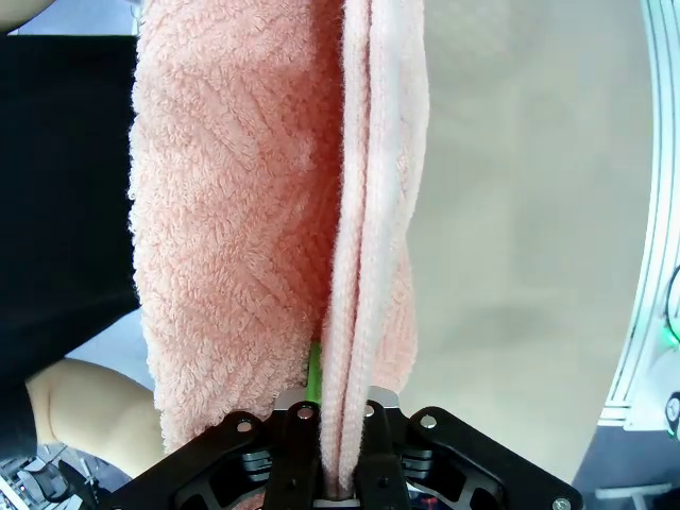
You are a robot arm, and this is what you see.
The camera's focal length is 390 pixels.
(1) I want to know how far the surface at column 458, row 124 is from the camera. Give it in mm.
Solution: 440mm
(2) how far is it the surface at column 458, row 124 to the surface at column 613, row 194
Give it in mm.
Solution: 221mm
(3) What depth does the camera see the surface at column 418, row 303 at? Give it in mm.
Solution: 509mm
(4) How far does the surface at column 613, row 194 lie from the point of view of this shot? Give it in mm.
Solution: 393mm
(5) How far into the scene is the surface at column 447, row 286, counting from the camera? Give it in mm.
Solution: 492mm
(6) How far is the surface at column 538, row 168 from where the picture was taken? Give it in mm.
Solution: 421mm
